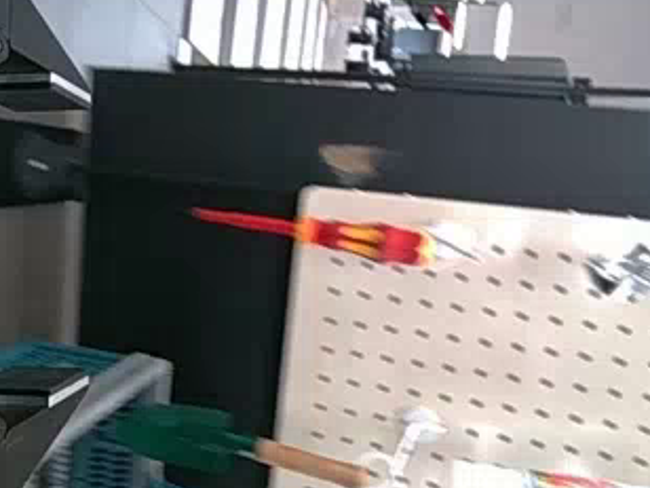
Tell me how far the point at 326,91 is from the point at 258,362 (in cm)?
30.1

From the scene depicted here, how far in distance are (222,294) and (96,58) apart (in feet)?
5.625

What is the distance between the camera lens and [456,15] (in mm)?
5034

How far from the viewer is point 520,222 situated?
429 mm

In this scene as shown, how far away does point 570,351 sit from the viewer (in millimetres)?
432

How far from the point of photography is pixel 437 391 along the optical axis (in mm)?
445

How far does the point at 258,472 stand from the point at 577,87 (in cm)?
248.5

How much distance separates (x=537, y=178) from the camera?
46.4 centimetres

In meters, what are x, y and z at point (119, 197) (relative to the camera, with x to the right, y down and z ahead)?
(-0.236, -0.053, 0.506)

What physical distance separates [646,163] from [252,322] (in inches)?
16.61

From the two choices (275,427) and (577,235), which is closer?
(577,235)

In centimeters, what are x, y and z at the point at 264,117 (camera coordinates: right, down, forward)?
(-6.6, -13.7, 49.0)

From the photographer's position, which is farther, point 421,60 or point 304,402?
point 421,60

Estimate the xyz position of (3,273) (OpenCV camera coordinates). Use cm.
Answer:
(-31.2, 2.9, 41.9)

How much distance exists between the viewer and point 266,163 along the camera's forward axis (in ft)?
1.608

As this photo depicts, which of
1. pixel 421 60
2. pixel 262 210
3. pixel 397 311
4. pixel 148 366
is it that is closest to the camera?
pixel 148 366

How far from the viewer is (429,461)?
44.8cm

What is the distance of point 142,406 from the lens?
40.4 cm

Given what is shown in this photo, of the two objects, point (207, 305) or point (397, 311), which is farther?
point (207, 305)

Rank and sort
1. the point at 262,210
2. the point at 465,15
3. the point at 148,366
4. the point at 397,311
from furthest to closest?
the point at 465,15 → the point at 262,210 → the point at 397,311 → the point at 148,366

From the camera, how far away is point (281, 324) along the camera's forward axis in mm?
490

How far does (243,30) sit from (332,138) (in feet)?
9.819

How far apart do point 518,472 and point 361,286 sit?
0.642 ft
